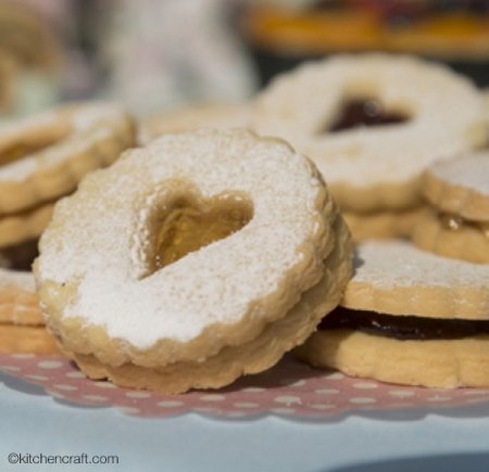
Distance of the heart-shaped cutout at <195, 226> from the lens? 35.7 cm.
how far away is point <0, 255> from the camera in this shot 38.9 cm.
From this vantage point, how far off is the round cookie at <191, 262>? 33.5 cm.
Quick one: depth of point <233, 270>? 33.1 cm.
